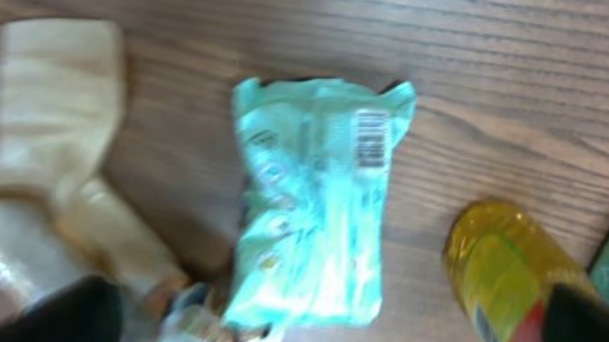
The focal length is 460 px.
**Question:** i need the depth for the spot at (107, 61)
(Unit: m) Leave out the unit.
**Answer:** 0.20

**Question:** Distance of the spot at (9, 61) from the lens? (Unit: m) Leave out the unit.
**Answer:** 0.18

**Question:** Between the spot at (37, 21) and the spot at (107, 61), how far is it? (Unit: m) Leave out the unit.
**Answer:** 0.03

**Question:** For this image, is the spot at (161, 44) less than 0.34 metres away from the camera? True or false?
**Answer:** True

